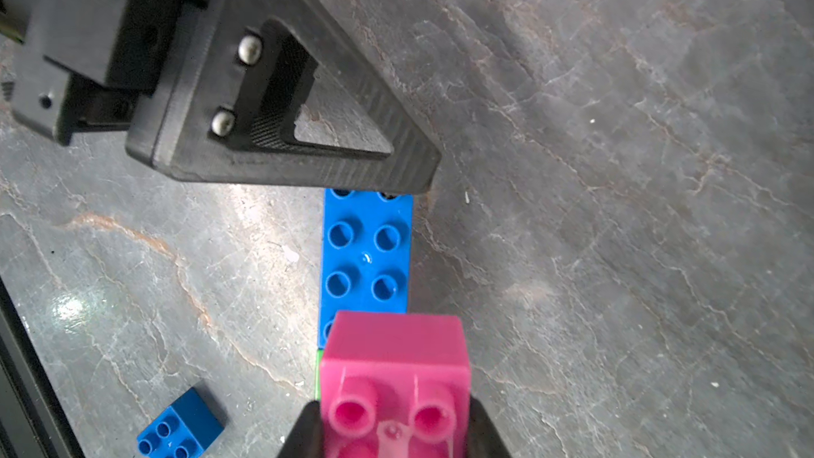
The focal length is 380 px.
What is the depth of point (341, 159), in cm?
11.9
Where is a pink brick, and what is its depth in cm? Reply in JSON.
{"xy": [397, 366], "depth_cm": 7.9}
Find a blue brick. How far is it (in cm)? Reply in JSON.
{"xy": [185, 428], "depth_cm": 21.5}
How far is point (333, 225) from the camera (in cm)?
13.1
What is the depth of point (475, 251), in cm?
20.5
